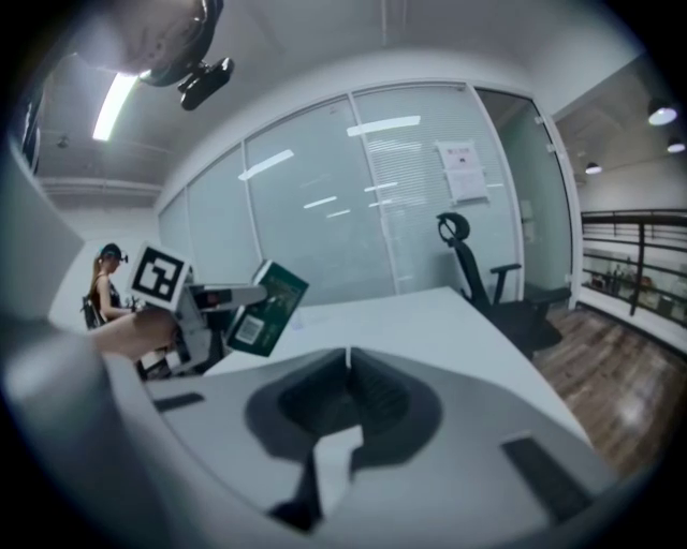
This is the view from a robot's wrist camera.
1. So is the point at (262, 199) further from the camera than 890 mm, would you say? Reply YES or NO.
YES
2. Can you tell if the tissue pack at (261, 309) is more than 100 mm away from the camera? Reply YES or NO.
YES
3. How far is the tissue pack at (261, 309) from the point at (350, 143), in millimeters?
1334 mm
